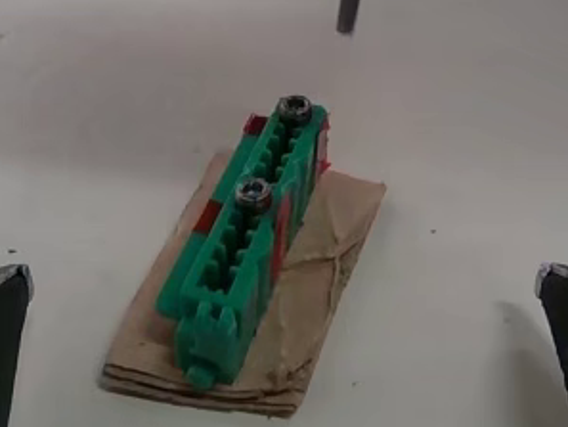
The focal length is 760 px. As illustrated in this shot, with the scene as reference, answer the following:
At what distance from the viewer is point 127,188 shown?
0.128 m

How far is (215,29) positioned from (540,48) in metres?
0.069

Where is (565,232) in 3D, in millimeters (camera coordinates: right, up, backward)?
(45, -3, -123)

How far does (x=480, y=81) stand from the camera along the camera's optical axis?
6.05 inches

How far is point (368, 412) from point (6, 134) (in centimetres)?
8.4

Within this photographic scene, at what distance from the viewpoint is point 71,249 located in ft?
0.383

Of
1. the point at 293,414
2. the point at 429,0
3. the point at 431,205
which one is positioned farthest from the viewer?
the point at 429,0

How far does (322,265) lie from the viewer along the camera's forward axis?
0.115 m

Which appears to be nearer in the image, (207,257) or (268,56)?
(207,257)

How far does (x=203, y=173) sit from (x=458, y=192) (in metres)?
0.043

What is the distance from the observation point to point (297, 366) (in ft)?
0.332

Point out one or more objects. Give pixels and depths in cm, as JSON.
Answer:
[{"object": "green block", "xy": [245, 226], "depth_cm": 10.7}]

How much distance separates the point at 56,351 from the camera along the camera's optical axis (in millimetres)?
102

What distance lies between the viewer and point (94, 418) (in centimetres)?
9.5

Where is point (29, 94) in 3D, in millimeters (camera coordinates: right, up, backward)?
(-50, 23, -146)

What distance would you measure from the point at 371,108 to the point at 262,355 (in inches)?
2.44

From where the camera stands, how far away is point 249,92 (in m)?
0.149

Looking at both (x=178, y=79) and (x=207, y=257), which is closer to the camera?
(x=207, y=257)
